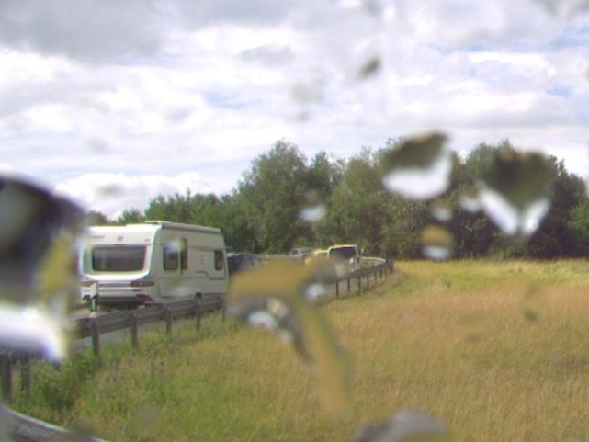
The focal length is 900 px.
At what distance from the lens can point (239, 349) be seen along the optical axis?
18018 millimetres

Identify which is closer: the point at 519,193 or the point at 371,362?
the point at 371,362

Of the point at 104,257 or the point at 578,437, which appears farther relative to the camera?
the point at 104,257

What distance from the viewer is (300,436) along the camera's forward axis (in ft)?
28.4

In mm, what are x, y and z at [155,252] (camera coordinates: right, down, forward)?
(-3668, 862, 26961)

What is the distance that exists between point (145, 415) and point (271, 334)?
11.7 metres

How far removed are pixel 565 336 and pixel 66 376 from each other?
11.1 metres

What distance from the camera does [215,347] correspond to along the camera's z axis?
18.7m

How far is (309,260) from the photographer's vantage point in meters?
65.3

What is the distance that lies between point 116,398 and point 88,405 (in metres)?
0.45

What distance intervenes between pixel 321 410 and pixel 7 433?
460 cm

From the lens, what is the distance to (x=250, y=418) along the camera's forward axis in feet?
32.3

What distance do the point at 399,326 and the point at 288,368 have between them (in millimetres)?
8211

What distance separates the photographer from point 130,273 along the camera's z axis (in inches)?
1067

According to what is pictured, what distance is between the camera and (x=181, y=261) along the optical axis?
28.4m

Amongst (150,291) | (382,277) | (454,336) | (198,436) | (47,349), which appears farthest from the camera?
(382,277)

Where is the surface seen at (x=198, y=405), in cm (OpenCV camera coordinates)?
(-106, 205, 1091)

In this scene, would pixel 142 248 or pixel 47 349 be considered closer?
pixel 47 349

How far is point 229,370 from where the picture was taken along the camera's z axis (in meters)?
14.7

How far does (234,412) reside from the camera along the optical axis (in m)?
10.6

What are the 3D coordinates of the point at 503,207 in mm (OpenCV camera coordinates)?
(17755, -1242, 76547)

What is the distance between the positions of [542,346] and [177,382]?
834cm

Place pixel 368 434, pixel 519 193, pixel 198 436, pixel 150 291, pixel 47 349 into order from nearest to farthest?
pixel 368 434, pixel 198 436, pixel 47 349, pixel 150 291, pixel 519 193
